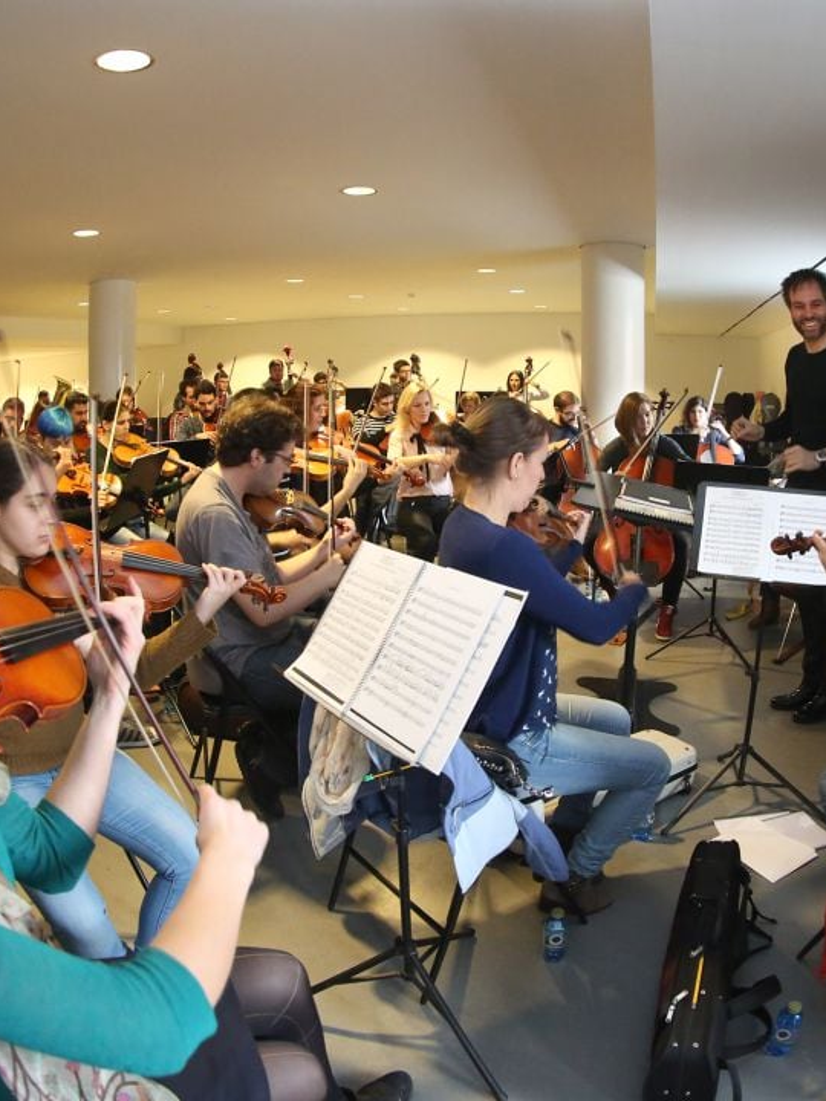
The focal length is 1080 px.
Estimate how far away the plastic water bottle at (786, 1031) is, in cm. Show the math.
Edge pixels: (793, 1000), (777, 1056)
Real size ≈ 12.0 cm
Size in pixels = √((793 − 777)² + (1056 − 1000)²) = 58 px
Depth = focal length × real size ÷ size in pixels = 1080 × 12.0 ÷ 58 = 223.4 cm
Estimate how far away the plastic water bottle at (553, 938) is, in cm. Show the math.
Edge pixels: (554, 908), (554, 962)
Real size ≈ 12.9 cm
Size in pixels = 962 − 908 = 54 px
Depth = focal length × real size ÷ size in pixels = 1080 × 12.9 ÷ 54 = 258.0 cm
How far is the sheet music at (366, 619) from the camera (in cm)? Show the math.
Edge pixels: (397, 552), (313, 698)
Real size ≈ 32.6 cm
Size in pixels = √((397 − 313)² + (698 − 552)²) = 168 px
Depth = focal length × real size ÷ size in pixels = 1080 × 32.6 ÷ 168 = 209.6 cm
